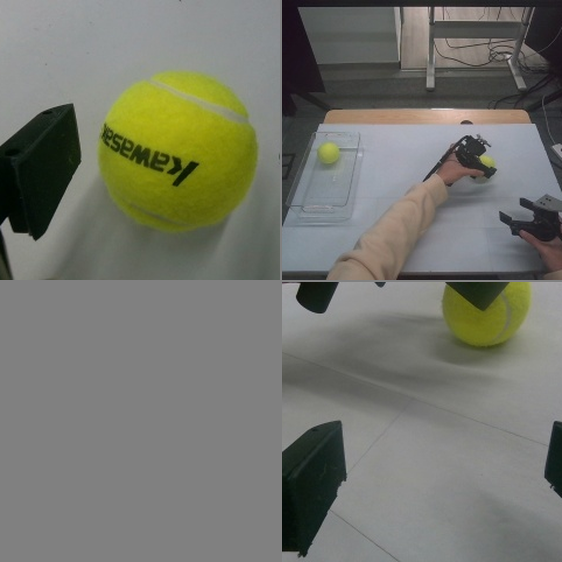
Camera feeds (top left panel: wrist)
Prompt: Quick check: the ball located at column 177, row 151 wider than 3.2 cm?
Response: yes

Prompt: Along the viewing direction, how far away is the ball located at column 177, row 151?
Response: Close to 3.2 in.

